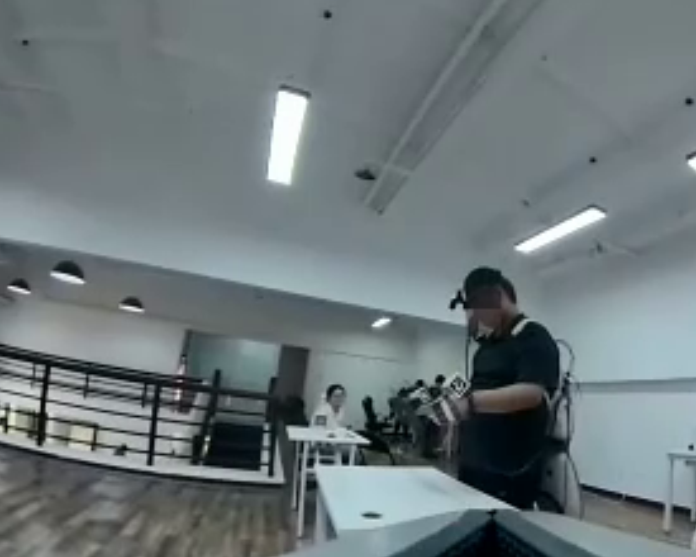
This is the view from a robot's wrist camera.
[request] Now determine: the surface at (201, 350) or the surface at (244, 279), which is farther from the camera? Answer in a sentence.
[reply] From the camera's viewpoint, the farther of the surface at (201, 350) and the surface at (244, 279) is the surface at (201, 350).
[request] Distance, the surface at (244, 279) to the surface at (218, 482)? No need to be exact. Answer in a sentence.
[reply] In the real scene, the surface at (244, 279) and the surface at (218, 482) are separated by 2.2 metres, point to point.
[request] distance camera the surface at (421, 315)
No need to be exact. Answer in a sentence.
[reply] The depth of the surface at (421, 315) is 4.8 metres.
[request] Estimate the distance from the camera to the surface at (279, 510). No need to be exact. Answer in a sentence.
[reply] The camera sees the surface at (279, 510) at a depth of 3.1 metres.
